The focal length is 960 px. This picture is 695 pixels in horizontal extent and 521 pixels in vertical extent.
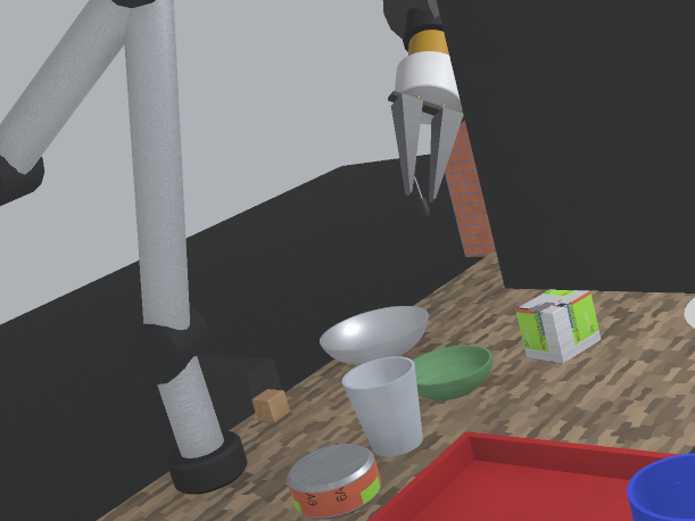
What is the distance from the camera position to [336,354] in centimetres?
119.0

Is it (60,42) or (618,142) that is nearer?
(618,142)

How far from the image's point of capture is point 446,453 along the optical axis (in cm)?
87.6

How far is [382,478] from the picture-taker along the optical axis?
921 millimetres

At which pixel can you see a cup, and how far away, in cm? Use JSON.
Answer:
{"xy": [387, 404], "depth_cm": 93.6}

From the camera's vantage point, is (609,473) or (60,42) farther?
(60,42)

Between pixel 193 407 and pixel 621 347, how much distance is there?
1.545 ft

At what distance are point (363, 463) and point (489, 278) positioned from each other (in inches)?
23.68

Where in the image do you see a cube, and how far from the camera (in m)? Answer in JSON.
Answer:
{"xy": [271, 405], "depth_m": 1.114}

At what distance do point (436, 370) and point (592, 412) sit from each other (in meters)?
0.22

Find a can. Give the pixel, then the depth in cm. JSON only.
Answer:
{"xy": [333, 481], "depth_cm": 86.4}

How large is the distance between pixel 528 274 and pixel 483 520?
0.24 metres

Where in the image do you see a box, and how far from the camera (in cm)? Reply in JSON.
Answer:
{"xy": [559, 324], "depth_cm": 105.8}

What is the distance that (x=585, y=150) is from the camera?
32.79 inches

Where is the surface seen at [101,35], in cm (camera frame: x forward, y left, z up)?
(85.9, 22.2, 20.3)

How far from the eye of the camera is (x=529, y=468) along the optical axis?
0.86 meters

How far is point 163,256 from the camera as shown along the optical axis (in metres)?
0.93

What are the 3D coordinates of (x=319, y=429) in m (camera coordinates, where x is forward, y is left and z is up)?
(1.068, 0.032, -0.188)

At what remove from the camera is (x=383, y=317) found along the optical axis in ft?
4.25

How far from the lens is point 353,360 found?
1184mm
